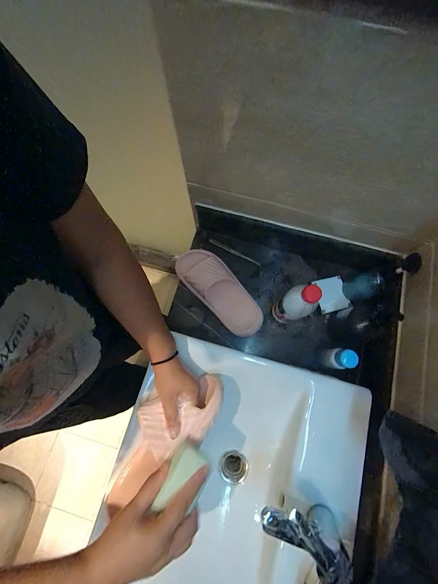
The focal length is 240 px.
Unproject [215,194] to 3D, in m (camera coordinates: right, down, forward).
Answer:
(-0.009, -0.222, 0.556)

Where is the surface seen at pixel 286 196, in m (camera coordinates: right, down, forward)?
(0.141, -0.202, 0.513)

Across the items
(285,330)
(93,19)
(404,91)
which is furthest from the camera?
(285,330)

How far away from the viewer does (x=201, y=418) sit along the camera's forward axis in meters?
0.409

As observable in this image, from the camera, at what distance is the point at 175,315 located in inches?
26.03

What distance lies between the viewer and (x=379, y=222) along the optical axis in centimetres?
50.6

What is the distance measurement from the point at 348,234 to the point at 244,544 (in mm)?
667

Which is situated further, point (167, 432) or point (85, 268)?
point (167, 432)

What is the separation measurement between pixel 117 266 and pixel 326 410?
1.505ft

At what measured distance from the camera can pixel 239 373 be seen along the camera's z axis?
510 mm

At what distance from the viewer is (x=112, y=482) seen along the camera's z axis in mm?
431

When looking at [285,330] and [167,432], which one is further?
[285,330]

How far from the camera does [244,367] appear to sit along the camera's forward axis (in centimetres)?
50.2

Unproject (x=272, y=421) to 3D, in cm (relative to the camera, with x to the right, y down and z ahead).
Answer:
(11.3, 27.2, 51.6)

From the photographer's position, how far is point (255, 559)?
0.456 metres

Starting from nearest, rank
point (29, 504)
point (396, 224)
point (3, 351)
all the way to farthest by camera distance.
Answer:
1. point (3, 351)
2. point (396, 224)
3. point (29, 504)

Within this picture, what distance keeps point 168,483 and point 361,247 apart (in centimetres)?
59.5

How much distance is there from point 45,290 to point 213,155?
37.9 cm

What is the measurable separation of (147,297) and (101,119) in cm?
39.6

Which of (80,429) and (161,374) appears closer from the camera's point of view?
(161,374)

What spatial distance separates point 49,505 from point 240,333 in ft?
4.005

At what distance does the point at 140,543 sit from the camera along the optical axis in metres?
0.299

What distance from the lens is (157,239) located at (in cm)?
90.2
